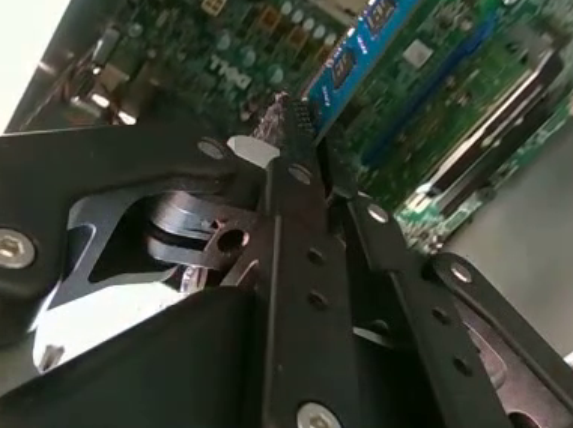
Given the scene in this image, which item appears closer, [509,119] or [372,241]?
[372,241]

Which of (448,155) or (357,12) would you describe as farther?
(357,12)

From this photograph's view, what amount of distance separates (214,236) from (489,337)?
0.180 feet

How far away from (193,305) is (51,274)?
0.020m

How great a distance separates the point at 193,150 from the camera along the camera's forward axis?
0.373 feet

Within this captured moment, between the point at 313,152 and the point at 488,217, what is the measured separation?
27.0cm

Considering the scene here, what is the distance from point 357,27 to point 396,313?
9.0 cm

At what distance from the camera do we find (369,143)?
0.365m

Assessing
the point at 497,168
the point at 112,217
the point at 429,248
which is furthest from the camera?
the point at 429,248

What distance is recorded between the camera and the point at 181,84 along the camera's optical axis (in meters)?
0.345

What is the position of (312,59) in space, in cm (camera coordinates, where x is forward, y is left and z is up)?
(33.5, -1.4, 8.8)

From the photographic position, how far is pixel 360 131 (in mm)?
362

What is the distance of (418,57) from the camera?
1.102 ft

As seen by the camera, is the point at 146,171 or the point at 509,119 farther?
the point at 509,119

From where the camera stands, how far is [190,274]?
0.120 m

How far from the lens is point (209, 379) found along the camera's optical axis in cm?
7.5

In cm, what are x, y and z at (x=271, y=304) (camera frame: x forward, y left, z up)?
(8.3, 0.2, -1.2)

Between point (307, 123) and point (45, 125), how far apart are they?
157 millimetres

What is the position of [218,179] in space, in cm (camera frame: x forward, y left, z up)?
(11.6, 1.3, 0.7)

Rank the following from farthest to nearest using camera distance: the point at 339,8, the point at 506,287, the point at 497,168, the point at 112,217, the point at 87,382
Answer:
the point at 497,168, the point at 506,287, the point at 339,8, the point at 112,217, the point at 87,382

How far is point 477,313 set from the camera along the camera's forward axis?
0.379ft

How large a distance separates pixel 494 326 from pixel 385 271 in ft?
0.079

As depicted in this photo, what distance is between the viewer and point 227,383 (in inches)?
2.97
